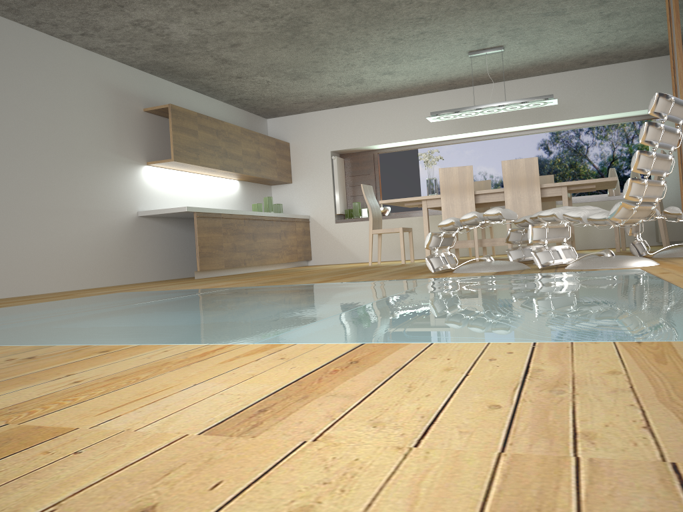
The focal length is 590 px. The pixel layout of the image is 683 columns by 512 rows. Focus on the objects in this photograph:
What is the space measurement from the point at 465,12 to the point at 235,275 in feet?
12.4

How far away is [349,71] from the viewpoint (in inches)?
293

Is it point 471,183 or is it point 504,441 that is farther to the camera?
point 471,183

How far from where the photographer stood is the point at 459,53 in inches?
275

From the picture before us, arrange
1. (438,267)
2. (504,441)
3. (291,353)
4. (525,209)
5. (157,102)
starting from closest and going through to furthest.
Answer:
(504,441), (291,353), (438,267), (525,209), (157,102)

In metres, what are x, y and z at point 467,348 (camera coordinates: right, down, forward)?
(0.26, 0.22, 1.21)

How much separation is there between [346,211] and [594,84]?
13.0 feet

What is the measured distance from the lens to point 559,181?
8532 millimetres

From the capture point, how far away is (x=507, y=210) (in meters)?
4.20

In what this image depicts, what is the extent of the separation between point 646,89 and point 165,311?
7371 mm

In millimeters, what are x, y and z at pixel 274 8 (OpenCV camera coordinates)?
(-609, -2090, 5373)

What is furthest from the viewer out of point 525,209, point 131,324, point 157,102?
point 157,102

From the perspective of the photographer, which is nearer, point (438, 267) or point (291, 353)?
point (291, 353)

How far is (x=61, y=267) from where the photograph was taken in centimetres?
558

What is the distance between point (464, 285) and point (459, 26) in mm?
4036

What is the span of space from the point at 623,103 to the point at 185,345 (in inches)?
309

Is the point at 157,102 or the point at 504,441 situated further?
the point at 157,102

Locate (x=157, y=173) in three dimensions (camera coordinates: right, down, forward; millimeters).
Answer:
(-2182, -773, 6994)

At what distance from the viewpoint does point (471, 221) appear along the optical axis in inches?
160

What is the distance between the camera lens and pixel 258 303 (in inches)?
105

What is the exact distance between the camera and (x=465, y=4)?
5.57 meters

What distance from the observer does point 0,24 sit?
5.15m

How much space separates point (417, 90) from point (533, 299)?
6.92 m
